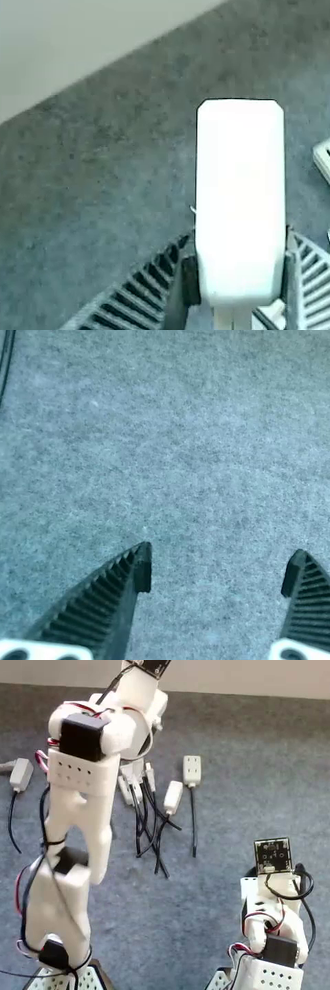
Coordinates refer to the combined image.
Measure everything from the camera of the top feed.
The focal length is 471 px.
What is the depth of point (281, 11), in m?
0.39
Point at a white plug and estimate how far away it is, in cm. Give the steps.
Location: (241, 201)
Opposite edges: (195, 218), (285, 218)
Size in pixels = 285 − 195 = 90 px
True size ≈ 2.2 cm
Distance = focal length × true size / size in pixels = 471 × 2.2 / 90 = 11.5 cm
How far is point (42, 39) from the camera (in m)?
0.36
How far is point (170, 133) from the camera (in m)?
0.37
